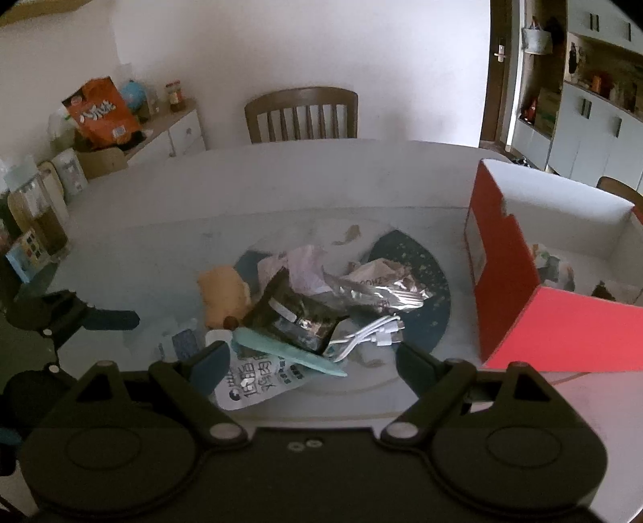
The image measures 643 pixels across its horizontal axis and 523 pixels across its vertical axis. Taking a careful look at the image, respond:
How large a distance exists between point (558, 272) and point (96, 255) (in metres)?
0.643

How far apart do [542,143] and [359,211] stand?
8.967ft

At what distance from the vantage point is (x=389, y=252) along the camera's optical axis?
14.00 inches

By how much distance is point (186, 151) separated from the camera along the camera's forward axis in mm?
1065

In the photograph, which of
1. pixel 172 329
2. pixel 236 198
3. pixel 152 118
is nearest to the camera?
pixel 172 329

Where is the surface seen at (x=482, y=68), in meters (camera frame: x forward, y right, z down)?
(0.928, 0.741, -0.918)

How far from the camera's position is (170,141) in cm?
92.9

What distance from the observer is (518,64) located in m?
1.826

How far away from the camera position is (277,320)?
0.767 ft

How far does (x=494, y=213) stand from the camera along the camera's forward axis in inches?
9.97

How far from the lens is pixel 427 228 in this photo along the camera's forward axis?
1.261 ft

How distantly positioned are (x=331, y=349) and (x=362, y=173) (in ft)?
1.186

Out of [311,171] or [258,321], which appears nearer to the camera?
[258,321]

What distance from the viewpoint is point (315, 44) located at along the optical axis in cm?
94.6

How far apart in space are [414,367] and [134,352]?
0.287 metres

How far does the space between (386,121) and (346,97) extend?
0.232 metres

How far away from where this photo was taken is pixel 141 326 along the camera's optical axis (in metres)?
0.299

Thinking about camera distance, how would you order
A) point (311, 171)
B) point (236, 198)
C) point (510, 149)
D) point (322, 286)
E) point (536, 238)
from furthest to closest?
point (510, 149), point (311, 171), point (236, 198), point (536, 238), point (322, 286)

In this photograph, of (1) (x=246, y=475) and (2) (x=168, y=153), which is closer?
(1) (x=246, y=475)

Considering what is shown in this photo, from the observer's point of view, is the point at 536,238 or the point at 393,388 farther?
the point at 536,238

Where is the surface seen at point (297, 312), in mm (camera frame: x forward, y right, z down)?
(231, -13, 28)

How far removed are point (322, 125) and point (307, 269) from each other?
3.610 ft

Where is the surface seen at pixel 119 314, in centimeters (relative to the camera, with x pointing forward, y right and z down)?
(22.5, -17.3, 3.3)
